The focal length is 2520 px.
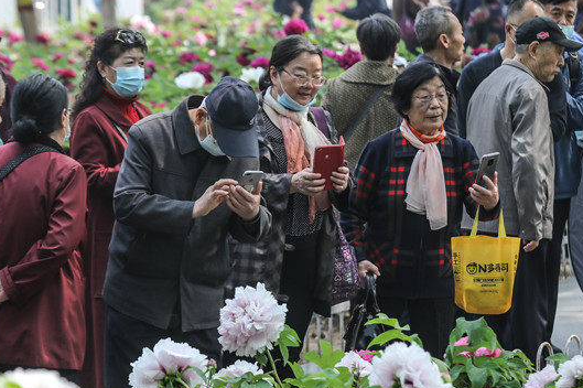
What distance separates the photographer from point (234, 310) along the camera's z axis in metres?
6.92

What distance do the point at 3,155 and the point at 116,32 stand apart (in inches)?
58.3

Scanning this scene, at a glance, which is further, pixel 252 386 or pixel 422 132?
pixel 422 132

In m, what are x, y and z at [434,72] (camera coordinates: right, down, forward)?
(0.59, -0.51, 10.47)

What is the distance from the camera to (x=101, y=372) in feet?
36.3

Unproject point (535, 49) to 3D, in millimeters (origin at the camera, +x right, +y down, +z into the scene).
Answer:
(1151, -685, 11913)

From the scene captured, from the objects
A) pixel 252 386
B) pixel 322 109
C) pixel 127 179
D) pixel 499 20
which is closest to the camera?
pixel 252 386

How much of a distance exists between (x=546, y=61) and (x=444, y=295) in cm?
176

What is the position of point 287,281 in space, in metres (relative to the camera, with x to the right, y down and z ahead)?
(-0.02, 0.38, 10.86)

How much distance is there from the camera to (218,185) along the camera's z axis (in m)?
9.04

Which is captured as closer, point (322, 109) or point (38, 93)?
point (38, 93)

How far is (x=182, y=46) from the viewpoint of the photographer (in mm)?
23796

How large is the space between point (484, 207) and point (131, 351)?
5.97 feet

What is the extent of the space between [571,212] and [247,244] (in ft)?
15.9

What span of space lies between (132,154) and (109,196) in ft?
5.14

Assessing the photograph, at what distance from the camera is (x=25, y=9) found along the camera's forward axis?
38.3m

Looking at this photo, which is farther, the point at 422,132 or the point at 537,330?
the point at 537,330

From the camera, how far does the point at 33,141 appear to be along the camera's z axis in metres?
9.77

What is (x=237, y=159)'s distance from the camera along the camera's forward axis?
9625 millimetres

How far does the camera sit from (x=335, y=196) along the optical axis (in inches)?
414

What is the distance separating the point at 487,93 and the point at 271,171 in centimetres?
176

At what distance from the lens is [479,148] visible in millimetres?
12018

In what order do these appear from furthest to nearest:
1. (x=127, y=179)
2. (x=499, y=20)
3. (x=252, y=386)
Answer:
(x=499, y=20), (x=127, y=179), (x=252, y=386)
